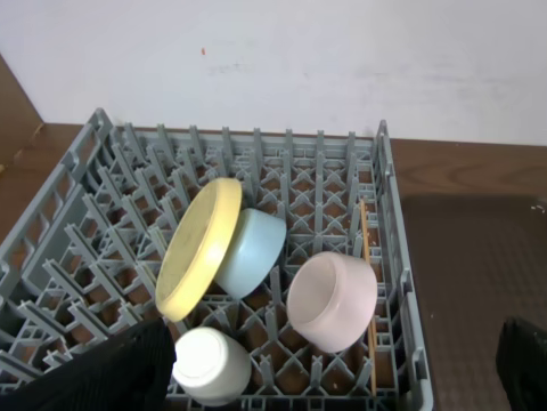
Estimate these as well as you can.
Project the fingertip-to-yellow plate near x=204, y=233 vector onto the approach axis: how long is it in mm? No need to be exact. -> Depth-wise, along the approach, the yellow plate near x=204, y=233 lies in front of the fingers by 267 millimeters.
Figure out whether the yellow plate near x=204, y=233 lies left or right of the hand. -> To grasp the yellow plate near x=204, y=233, the jaws have to slide left.
